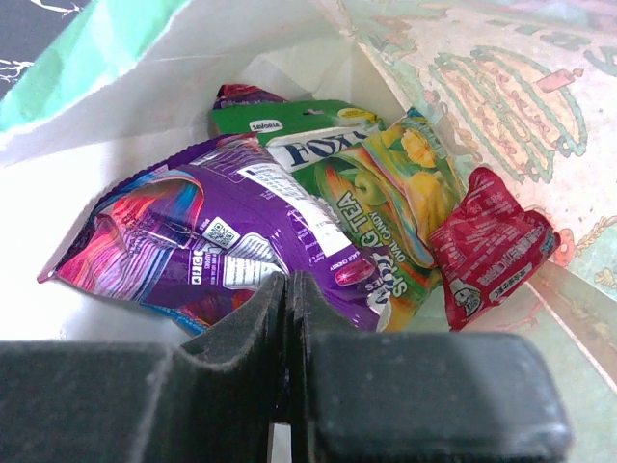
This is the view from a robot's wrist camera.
Input: Which one is farther, camera-wise: the yellow-green candy packet @ (x=405, y=193) or the purple packet @ (x=222, y=241)?
Options: the purple packet | the yellow-green candy packet
Output: the yellow-green candy packet
Input: Hey, how wide's the red packet @ (x=487, y=246)?
Options: 124mm | 60mm
Output: 60mm
Input: What's the distance to the red packet @ (x=487, y=246) from the camera position?
Options: 35mm | 219mm | 119mm | 65mm
Output: 219mm
